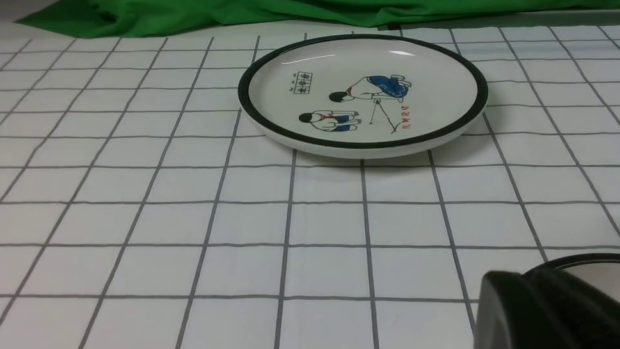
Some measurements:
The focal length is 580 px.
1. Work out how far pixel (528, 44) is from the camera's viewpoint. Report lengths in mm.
Roughly 550mm.
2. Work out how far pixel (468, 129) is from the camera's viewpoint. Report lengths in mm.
Roughly 433mm.
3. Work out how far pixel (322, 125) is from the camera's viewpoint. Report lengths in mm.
Roughly 431mm.
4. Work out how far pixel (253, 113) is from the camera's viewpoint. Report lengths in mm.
Roughly 415mm.
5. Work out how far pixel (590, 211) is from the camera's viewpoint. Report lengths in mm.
Roughly 353mm.
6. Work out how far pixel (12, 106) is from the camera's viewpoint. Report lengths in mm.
Roughly 484mm.
